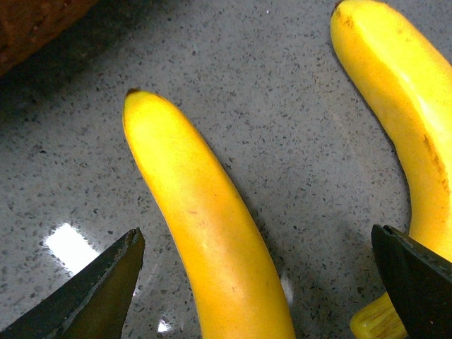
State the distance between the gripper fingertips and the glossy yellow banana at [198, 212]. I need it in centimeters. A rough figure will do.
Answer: 2 centimetres.
